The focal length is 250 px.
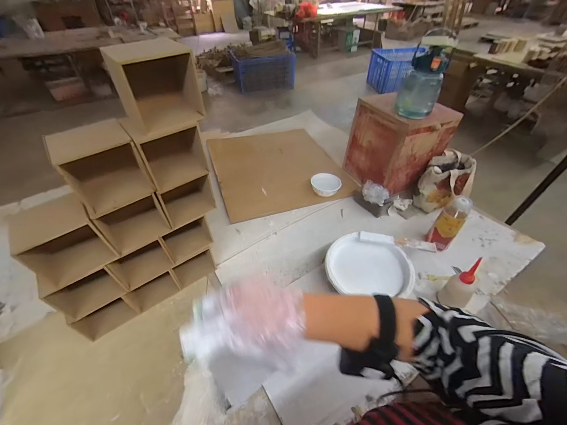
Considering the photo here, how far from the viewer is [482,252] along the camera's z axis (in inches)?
31.80

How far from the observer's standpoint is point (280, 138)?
1.335 metres

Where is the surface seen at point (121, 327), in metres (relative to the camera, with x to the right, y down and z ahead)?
(-0.413, 0.293, 0.635)

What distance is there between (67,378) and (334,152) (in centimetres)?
116.4

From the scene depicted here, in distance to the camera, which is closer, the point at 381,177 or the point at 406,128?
the point at 406,128

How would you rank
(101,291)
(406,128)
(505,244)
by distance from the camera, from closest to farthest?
(101,291) → (406,128) → (505,244)

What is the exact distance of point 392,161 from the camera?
84.9cm

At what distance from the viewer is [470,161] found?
87.8cm

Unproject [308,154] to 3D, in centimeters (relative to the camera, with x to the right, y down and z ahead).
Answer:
(12.7, -28.9, 124.8)

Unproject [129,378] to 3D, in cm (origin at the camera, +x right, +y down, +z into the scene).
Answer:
(-34.3, 37.1, 55.7)

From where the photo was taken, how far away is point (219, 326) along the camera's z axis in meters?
0.284

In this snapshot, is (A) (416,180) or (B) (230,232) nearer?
(B) (230,232)

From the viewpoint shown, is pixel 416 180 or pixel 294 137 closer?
pixel 416 180

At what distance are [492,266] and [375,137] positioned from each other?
0.543m

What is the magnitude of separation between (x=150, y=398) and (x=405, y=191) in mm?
992

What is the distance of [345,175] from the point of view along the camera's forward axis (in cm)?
108.1

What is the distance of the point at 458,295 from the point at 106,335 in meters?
0.885

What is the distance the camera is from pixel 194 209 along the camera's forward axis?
602 millimetres

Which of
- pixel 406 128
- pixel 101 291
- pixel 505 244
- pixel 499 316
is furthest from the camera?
pixel 499 316

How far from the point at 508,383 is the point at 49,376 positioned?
825mm

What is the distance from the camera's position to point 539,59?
1.921 m

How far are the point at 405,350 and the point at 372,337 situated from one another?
38mm

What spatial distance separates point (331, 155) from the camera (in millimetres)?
1190
